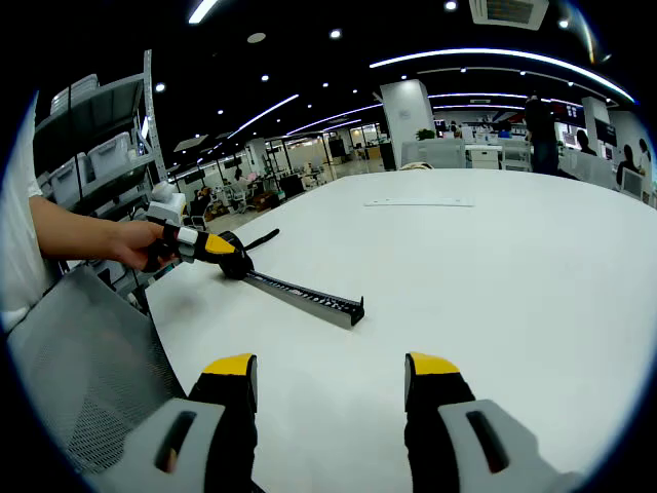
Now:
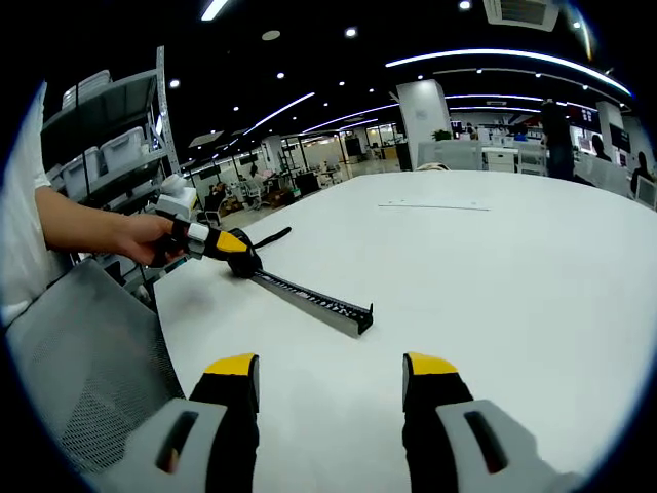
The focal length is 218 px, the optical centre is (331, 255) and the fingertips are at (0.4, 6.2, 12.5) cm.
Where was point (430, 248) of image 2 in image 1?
[417, 244]
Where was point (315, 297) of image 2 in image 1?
[308, 293]
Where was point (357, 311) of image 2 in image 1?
[349, 305]
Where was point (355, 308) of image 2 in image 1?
[347, 302]
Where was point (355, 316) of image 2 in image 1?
[347, 309]
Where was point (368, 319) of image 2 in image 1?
[359, 312]
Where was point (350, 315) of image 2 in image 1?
[342, 309]
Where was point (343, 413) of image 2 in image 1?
[342, 412]
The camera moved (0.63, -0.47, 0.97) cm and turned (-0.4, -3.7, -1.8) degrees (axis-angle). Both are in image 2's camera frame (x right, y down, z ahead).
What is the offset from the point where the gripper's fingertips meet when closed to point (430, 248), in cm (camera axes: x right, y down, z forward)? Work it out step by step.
In image 1: (417, 244)
Lens distortion: small
Corrected for the turn = (417, 244) rotated by (0.4, 3.7, 1.8) degrees = (434, 245)
Shift in x = 434 - 430 = 4 px, too small to triangulate
Depth by eye ≈ 31.4 cm
Right of the camera ≈ 15.4 cm
Down from the camera ≈ -1.1 cm
Offset = (right, down, depth) - fingertips = (15.4, -1.1, 31.4) - (0.4, 6.2, 12.5) = (15.0, -7.3, 18.9) cm
Between the fingers? no
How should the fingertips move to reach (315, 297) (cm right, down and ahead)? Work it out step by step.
In image 1: (308, 293)
Lens distortion: small
Corrected for the turn = (308, 293) rotated by (0.4, 3.7, 1.8) degrees = (321, 291)
Shift in x = 321 - 315 = 6 px, too small to triangulate
Depth by eye ≈ 26.1 cm
Right of the camera = (x - centre x) × depth / focal length = (315 - 331) × 26.1 / 218 = -1.9 cm
Down from the camera = (y - centre y) × depth / focal length = (297 - 255) × 26.1 / 218 = 5.0 cm
Offset = (right, down, depth) - fingertips = (-1.9, 5.0, 26.1) - (0.4, 6.2, 12.5) = (-2.3, -1.2, 13.6) cm
Between the fingers? no
